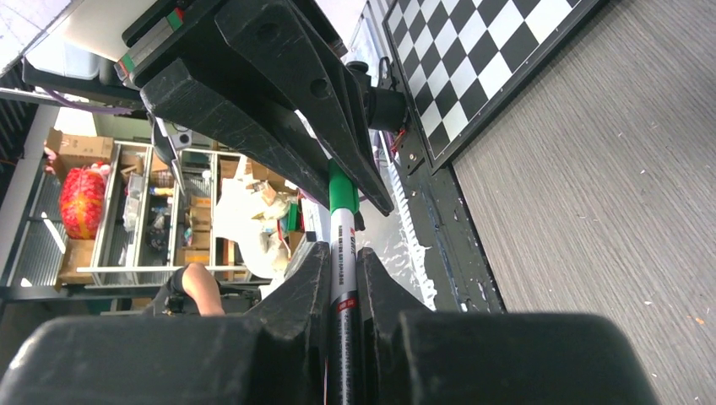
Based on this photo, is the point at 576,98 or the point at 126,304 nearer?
the point at 576,98

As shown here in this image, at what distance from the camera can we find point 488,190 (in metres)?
0.406

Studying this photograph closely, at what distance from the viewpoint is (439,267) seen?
474 mm

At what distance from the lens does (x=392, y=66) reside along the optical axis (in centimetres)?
58.8

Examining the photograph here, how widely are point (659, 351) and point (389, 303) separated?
274mm

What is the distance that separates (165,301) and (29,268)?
3.519 m

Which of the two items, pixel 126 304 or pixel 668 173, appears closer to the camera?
pixel 668 173

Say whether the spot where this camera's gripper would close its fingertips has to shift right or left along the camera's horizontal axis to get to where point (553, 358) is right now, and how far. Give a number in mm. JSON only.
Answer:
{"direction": "right", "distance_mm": 21}

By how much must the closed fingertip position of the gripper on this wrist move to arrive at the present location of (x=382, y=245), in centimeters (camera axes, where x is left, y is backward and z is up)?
(-5.1, -47.2, -4.6)

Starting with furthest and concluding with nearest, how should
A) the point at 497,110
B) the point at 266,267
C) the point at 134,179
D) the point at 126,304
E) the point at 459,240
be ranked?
the point at 134,179 > the point at 126,304 > the point at 266,267 > the point at 459,240 > the point at 497,110

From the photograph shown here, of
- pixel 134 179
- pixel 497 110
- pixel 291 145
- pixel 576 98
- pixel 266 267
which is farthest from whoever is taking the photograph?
pixel 134 179

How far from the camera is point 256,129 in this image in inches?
5.83

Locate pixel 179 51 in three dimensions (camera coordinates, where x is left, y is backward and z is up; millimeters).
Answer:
(59, -123, 53)

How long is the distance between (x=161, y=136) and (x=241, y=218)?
2.669 meters

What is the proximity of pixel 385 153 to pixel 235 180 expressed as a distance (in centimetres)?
324.1

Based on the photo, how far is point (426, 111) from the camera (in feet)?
1.604

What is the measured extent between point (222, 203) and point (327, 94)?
3.612 meters

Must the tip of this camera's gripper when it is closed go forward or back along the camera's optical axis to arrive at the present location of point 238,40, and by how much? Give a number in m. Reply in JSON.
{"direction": "back", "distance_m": 0.032}

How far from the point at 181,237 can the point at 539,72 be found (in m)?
4.068

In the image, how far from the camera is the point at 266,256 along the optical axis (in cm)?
324.5

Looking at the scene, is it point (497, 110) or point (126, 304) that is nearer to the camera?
point (497, 110)

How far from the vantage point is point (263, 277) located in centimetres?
326.3

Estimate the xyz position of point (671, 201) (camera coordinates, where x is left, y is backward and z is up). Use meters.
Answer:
(-0.219, -0.249, 0.004)

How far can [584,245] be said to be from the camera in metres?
0.303

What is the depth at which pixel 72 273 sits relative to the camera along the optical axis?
134.94 inches

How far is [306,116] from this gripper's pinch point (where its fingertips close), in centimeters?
5.8

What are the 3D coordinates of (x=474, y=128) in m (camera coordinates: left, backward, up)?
(-0.135, -0.405, 0.087)
